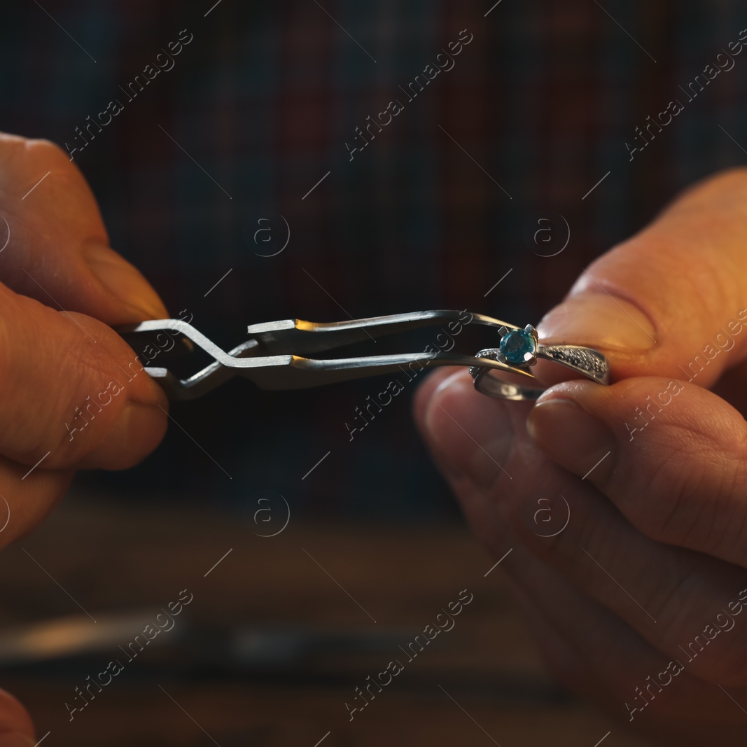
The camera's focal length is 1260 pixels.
Measure how far the silver ring at (527, 356) and the polished metal tool at (299, 343) are from each other. -> 3.4 centimeters
Please report the distance between the lens and the polished metal tool at (299, 343). -> 18.7 centimeters
